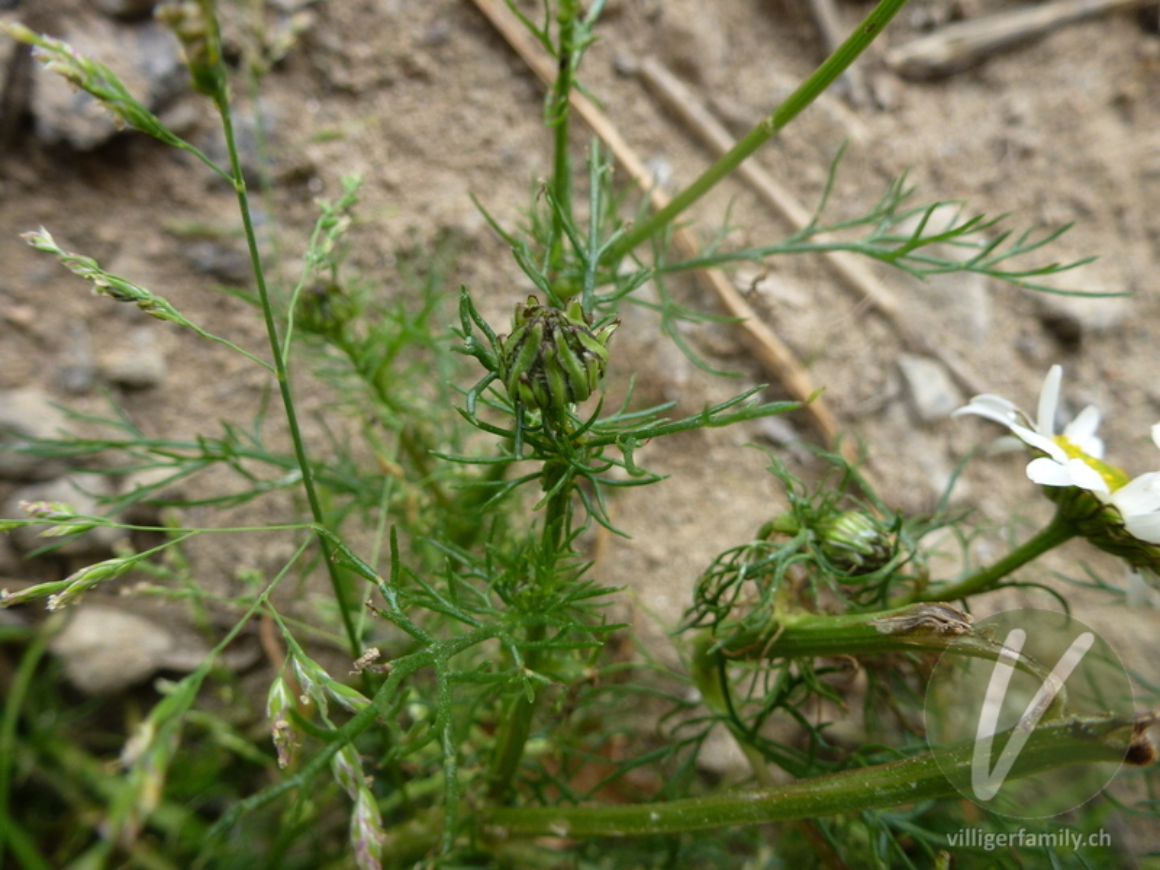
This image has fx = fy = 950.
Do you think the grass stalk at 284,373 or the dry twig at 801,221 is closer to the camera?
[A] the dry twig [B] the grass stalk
B
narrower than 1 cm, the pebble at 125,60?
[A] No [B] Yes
A
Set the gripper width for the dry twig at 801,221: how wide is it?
0.3 cm.
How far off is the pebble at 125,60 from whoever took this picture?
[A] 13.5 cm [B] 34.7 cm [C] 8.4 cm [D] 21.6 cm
A
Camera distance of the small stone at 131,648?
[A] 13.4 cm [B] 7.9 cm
A
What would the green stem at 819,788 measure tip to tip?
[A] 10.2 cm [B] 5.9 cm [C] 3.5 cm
B
